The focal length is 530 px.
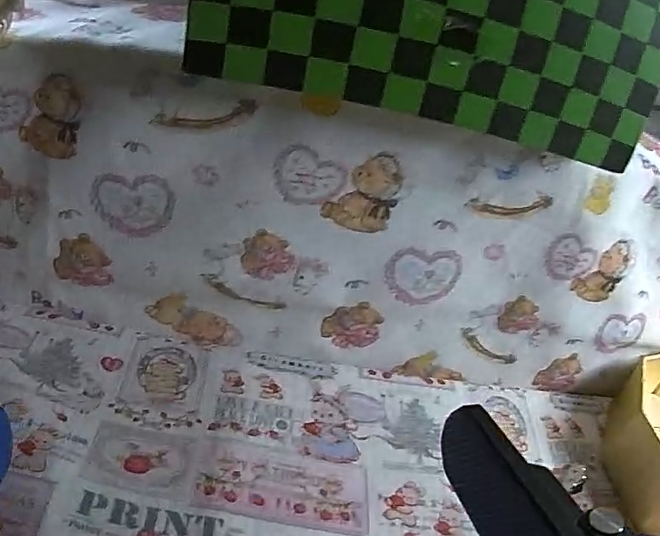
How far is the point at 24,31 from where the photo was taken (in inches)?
6.55

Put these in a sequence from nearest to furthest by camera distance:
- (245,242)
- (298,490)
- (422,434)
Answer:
1. (298,490)
2. (245,242)
3. (422,434)

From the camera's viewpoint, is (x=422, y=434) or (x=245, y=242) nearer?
(x=245, y=242)

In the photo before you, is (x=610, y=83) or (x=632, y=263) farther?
(x=632, y=263)

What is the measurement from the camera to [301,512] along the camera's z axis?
0.189 metres

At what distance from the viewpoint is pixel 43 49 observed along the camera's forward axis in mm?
165

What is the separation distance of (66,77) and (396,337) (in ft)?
0.624

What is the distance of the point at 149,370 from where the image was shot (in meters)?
0.227

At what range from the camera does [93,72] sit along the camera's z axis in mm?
173

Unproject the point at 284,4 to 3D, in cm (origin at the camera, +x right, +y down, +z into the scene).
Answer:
(-1.1, -7.9, 14.4)

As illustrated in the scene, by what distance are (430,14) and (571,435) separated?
8.90 inches

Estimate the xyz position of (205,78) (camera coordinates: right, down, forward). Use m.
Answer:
(-0.043, -0.069, 0.177)

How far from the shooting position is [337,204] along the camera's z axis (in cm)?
21.0

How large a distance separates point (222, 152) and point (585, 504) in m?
0.239

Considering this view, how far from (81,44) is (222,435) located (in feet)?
0.549

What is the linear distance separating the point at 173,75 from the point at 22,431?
15.4 cm

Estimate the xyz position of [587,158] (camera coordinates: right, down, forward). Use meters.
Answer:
(0.100, -0.040, 0.180)

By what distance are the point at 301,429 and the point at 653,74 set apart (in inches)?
8.02

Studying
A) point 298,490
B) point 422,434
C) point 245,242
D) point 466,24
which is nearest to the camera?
point 466,24

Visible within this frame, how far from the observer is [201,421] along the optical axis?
8.33 inches

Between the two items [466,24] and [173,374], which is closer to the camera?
[466,24]

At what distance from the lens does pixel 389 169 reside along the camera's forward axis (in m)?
0.202

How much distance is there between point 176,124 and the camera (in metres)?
0.186
